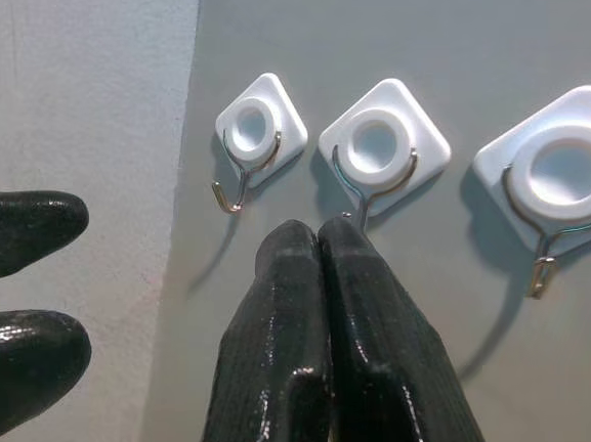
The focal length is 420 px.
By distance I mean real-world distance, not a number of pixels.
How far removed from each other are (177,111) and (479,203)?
16.6 centimetres

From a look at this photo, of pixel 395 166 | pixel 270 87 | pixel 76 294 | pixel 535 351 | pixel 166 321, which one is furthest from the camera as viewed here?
pixel 76 294

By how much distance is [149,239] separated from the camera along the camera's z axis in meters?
0.25

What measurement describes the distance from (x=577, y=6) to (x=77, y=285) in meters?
0.31

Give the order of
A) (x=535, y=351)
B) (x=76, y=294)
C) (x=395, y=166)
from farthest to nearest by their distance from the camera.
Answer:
1. (x=76, y=294)
2. (x=395, y=166)
3. (x=535, y=351)

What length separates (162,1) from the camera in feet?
0.78

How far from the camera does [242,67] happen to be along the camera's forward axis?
0.663 feet

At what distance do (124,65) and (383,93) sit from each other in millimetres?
183

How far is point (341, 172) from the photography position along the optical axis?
0.17 meters

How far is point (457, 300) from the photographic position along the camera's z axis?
149 mm

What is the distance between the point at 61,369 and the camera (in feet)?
0.31

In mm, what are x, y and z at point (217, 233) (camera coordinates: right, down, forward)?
(-40, 7, 214)

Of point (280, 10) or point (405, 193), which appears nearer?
point (405, 193)

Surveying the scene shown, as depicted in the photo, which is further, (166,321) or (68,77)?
(68,77)

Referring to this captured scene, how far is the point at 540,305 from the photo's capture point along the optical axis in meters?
0.14

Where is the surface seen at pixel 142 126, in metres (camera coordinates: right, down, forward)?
(-0.093, -0.058, 0.250)

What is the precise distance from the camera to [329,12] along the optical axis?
175 millimetres

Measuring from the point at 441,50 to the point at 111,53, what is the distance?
21.6 centimetres

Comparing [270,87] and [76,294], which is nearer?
[270,87]

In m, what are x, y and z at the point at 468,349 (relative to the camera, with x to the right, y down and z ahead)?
(0.061, 0.045, 0.147)

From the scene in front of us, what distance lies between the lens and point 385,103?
6.19 inches

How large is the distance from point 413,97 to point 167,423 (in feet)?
0.71

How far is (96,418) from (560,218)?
11.64 inches
